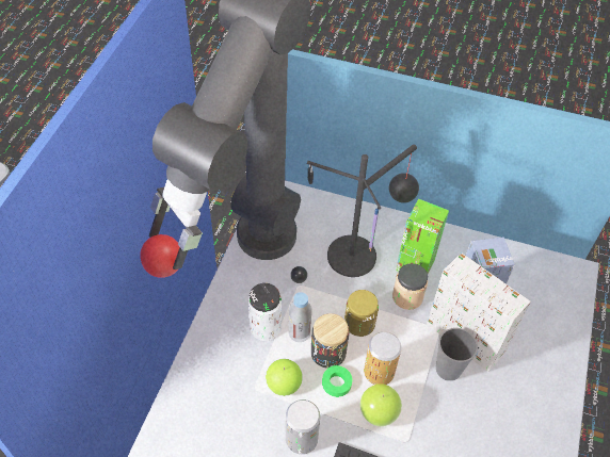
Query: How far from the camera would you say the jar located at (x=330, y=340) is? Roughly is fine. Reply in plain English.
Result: The camera's distance to the jar located at (x=330, y=340) comes out to 5 ft.
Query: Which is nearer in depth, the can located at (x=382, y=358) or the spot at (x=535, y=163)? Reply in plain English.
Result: Checking the can located at (x=382, y=358) against the spot at (x=535, y=163), the one with less depth is the can located at (x=382, y=358).
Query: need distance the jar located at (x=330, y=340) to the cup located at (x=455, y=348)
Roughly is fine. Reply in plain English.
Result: The estimated distance from the cup located at (x=455, y=348) to the jar located at (x=330, y=340) is 1 ft.
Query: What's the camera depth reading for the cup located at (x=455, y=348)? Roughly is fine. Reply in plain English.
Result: From the viewpoint of this photo, the cup located at (x=455, y=348) is 5 ft away.
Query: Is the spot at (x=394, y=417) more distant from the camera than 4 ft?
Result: yes
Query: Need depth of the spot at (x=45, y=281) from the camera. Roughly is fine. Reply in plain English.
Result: Relative to the camera, the spot at (x=45, y=281) sits at a depth of 4 ft.
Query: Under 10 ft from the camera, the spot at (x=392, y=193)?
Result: yes
